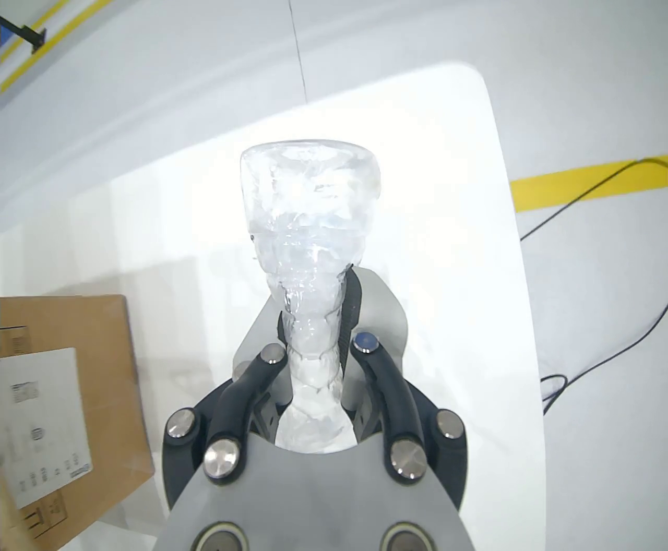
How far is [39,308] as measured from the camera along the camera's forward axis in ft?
0.701

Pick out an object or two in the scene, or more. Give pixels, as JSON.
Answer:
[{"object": "crumpled clear bottle", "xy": [311, 198]}]

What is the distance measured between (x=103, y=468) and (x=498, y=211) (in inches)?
17.87

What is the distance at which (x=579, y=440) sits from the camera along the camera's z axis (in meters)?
0.680

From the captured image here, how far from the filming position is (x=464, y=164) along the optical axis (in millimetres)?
207

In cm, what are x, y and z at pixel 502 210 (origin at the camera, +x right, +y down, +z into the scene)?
(15.4, -5.8, 20.0)

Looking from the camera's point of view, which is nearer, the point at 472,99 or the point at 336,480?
the point at 336,480

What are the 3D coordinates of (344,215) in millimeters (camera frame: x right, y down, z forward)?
(10, -26, 103)

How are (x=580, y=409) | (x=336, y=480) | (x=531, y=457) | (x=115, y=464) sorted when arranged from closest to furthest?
1. (x=336, y=480)
2. (x=531, y=457)
3. (x=115, y=464)
4. (x=580, y=409)

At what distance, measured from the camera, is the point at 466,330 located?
0.684 ft

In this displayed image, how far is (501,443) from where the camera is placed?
7.93 inches

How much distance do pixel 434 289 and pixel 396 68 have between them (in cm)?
93.3

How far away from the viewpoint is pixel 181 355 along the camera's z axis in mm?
286

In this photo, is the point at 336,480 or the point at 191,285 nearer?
the point at 336,480

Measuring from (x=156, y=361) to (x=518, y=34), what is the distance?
4.206 ft

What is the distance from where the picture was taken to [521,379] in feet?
0.646

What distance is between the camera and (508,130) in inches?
27.40

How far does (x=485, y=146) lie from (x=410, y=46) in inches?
35.40
